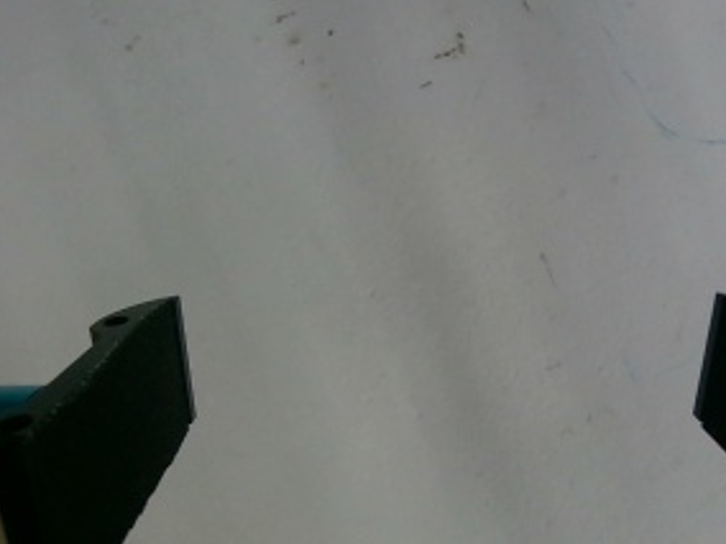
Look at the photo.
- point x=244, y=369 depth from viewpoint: 0.229 metres.
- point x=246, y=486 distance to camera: 0.229 metres.
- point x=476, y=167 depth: 0.222 metres.
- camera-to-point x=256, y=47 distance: 0.230 metres.
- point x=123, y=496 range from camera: 0.077 metres.
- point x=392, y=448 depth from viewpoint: 0.224 metres.
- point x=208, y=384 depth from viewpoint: 0.229 metres.
